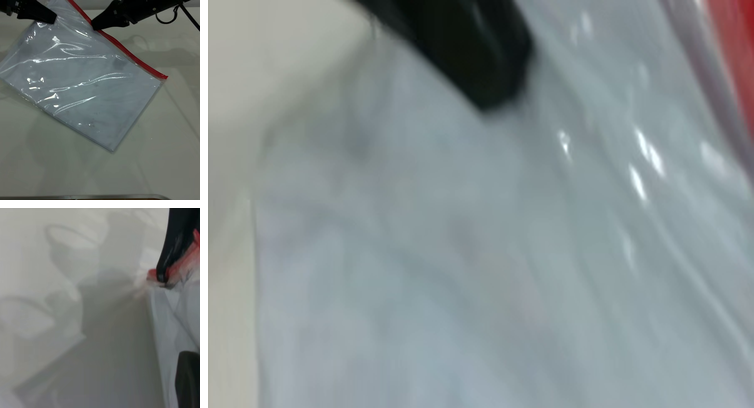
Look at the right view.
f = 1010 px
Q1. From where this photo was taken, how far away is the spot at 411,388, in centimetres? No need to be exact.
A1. 30 cm

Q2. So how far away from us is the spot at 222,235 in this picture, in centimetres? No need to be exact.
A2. 40 cm

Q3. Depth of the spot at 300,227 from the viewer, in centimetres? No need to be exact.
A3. 37 cm

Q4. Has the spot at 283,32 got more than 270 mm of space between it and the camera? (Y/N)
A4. Y

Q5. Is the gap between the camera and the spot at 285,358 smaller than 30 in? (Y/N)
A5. Y

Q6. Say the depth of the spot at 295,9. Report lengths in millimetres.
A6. 455 mm

